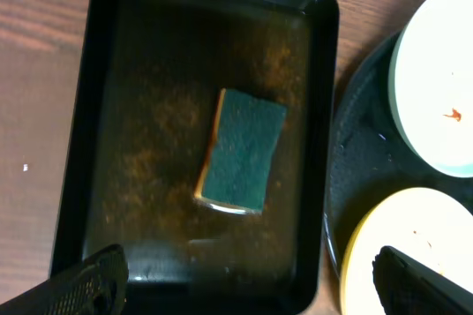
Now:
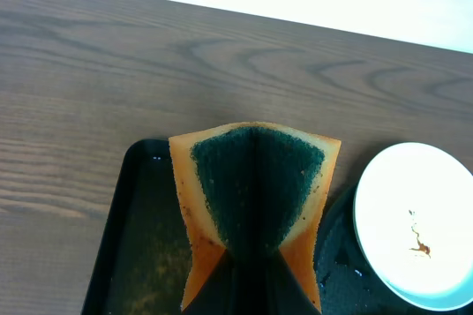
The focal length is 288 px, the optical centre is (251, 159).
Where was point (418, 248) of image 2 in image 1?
[451, 115]
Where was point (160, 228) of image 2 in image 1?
[154, 70]
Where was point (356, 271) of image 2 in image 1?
[380, 135]
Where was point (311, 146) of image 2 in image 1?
out of view
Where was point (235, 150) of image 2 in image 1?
moved
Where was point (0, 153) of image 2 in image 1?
out of view
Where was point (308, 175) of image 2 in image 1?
moved
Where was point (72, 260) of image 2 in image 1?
[46, 104]
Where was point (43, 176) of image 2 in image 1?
out of view
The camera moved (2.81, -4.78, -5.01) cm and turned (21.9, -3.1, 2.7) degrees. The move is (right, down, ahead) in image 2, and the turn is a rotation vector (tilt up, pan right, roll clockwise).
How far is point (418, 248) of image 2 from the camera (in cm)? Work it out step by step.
In image 1: (451, 115)
Lens distortion: small
Without the rotation = (451, 115) rotated by (-21.9, 3.1, -2.7) degrees = (477, 217)
Shift in x = 477 - 418 = 59 px
Pixels from centre = 477 - 251 = 226 px
Depth = (focal length * move right - pixels from centre * move ahead) / shift = (288 * 2.81 - 226 * (-5.01)) / 59 = (809.28 - (-1132.26)) / 59 = 1941.54 / 59 = 32.9 cm
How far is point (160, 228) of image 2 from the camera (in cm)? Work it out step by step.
In image 1: (154, 70)
Lens distortion: small
Without the rotation = (154, 70) rotated by (-21.9, 3.1, -2.7) degrees = (173, 187)
Shift in y = 187 - 228 = -41 px
Pixels from centre = 187 - 159 = 28 px
Depth = (focal length * move down - pixels from centre * move ahead) / shift = (288 * (-4.78) - 28 * (-5.01)) / (-41) = (-1376.64 - (-140.28)) / (-41) = -1236.36 / (-41) = 30.2 cm
